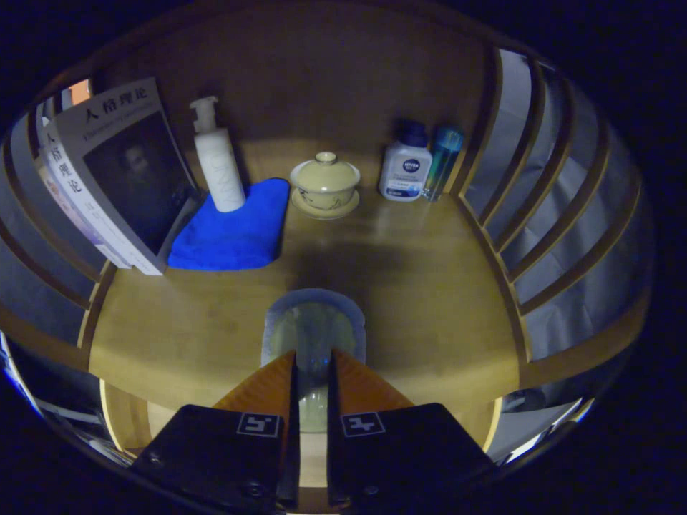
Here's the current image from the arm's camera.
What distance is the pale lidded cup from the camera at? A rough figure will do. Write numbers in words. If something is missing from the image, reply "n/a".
Twenty-four centimetres

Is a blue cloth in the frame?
Yes

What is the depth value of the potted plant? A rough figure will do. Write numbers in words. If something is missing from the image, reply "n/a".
n/a

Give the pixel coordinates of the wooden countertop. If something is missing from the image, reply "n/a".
x=424, y=286

